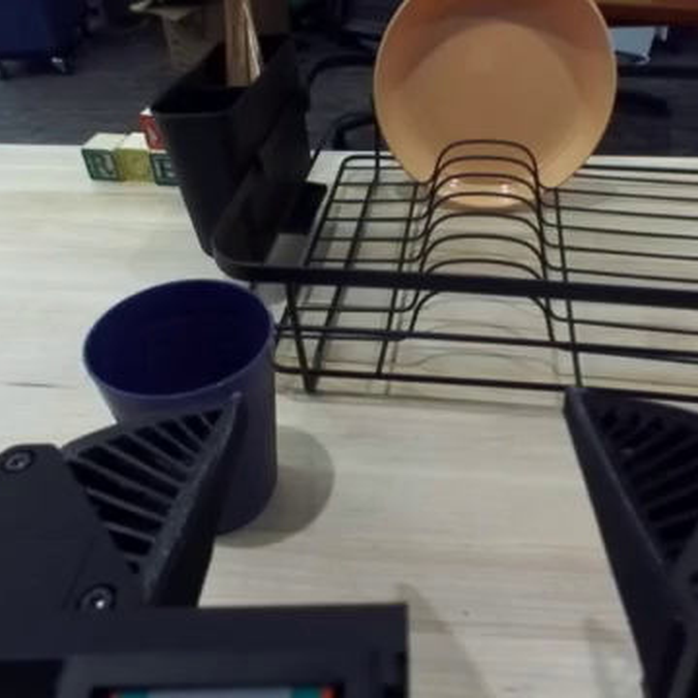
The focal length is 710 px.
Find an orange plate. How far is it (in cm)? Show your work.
Pixel: (493, 66)
Edge pixels: (377, 103), (611, 103)
Apparent size = 611 - 377 = 234 px
Actual size ≈ 17.3 cm
Depth = focal length × actual size / apparent size = 710 × 17.3 / 234 = 52.5 cm
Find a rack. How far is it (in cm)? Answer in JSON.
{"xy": [536, 317], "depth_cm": 45.8}
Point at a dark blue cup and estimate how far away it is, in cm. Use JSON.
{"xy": [179, 342], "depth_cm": 32.6}
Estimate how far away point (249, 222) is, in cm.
42.2
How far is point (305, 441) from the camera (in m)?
0.379
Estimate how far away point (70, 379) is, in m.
0.418
